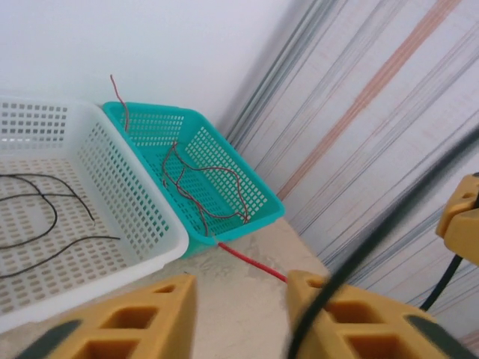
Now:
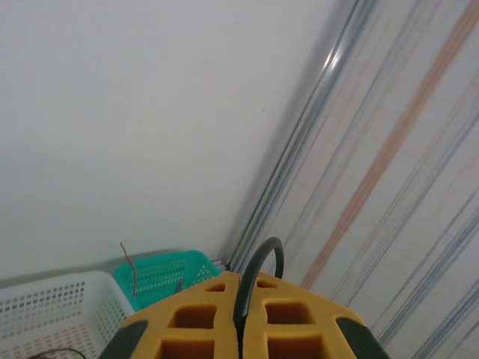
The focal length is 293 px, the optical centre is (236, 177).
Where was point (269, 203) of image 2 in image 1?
[280, 73]
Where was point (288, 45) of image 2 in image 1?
out of view
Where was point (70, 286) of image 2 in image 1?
[49, 109]
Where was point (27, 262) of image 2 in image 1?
out of view
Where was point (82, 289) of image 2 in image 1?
[64, 117]
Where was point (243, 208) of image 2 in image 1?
[248, 80]
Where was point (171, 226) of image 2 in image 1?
[169, 79]
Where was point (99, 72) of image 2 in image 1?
out of view
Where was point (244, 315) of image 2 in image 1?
on the gripper
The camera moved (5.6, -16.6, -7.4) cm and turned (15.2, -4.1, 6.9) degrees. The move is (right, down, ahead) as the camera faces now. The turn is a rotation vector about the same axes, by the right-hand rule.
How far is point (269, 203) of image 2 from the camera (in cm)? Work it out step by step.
Match in image 1: (280, 73)
Lens distortion: small
With the camera's turn undone = (280, 73) rotated by (-15.2, 4.1, -6.9) degrees = (291, 148)
Shift in y = 148 - 203 = -55 px
Pixels from centre = 148 - 177 = -29 px
Depth = (focal length * move down - pixels from centre * move ahead) / shift = (293 * (-16.6) - (-29) * (-7.4)) / (-55) = (-4863.8 - 214.6) / (-55) = -5078.4 / (-55) = 92.3 cm
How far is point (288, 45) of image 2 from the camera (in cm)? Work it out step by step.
Match in image 1: out of view, so can't triangulate
Depth ~ 75.6 cm
